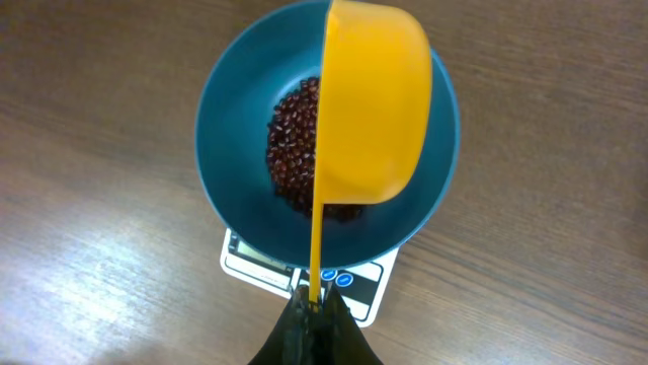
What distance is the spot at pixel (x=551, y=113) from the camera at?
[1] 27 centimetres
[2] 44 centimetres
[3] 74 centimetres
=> 1
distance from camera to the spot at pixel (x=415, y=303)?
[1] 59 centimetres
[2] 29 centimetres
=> 2
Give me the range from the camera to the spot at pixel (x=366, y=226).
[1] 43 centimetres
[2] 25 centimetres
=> 2
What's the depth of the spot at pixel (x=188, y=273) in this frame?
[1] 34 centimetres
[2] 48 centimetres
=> 1
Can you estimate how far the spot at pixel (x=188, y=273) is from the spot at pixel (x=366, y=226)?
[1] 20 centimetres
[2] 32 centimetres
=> 1
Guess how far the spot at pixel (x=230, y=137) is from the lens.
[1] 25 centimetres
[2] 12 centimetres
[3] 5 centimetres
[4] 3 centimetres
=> 1
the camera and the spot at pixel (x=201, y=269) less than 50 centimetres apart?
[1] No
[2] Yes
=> 2
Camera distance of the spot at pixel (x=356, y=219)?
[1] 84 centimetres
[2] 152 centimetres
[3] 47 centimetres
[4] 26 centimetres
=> 4
